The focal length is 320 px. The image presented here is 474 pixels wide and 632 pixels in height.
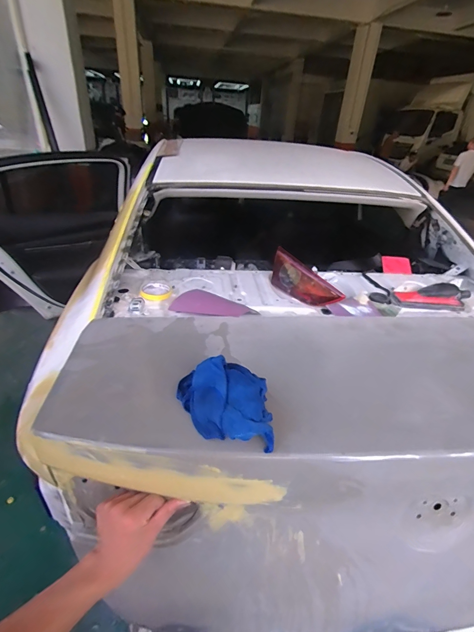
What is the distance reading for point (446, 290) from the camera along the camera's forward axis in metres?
0.95

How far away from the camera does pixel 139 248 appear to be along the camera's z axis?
3.902 feet

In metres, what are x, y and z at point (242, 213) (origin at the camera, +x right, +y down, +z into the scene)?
(0.042, -0.767, 2.411)

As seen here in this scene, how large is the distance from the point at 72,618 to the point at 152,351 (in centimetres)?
38.9

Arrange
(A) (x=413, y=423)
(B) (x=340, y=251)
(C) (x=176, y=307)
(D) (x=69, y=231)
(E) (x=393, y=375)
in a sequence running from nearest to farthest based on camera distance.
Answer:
(A) (x=413, y=423), (E) (x=393, y=375), (C) (x=176, y=307), (D) (x=69, y=231), (B) (x=340, y=251)

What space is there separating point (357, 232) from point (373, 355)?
1736 mm

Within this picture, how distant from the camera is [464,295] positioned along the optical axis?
3.140ft

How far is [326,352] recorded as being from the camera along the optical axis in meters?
0.62

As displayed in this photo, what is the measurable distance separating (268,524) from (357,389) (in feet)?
0.80

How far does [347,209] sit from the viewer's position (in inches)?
80.97

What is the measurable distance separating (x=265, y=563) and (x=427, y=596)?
26.7 cm

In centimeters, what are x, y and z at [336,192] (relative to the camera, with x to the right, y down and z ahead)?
(38.5, -47.7, 124.5)

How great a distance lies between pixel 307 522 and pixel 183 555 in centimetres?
19.3

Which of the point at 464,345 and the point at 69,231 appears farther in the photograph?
the point at 69,231

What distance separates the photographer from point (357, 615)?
1.636 feet

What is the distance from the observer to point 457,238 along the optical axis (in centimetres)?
118.0

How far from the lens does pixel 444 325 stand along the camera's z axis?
2.491ft

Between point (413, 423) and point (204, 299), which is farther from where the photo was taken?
point (204, 299)

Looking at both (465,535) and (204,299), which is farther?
(204,299)

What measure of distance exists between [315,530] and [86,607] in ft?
1.03

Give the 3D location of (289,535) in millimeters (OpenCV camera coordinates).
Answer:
(78, 325, 478)

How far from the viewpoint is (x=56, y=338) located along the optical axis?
2.644ft

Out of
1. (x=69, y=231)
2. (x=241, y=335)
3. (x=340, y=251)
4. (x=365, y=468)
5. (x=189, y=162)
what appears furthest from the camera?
(x=340, y=251)
